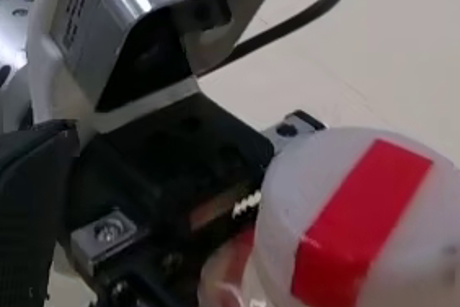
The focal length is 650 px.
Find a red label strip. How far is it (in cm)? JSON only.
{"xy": [340, 249], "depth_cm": 9.8}
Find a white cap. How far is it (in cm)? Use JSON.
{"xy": [369, 232], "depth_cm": 9.9}
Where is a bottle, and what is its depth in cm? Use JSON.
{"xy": [346, 281], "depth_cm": 9.8}
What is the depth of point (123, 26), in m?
0.123
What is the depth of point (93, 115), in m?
0.164
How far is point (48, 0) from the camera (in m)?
0.148
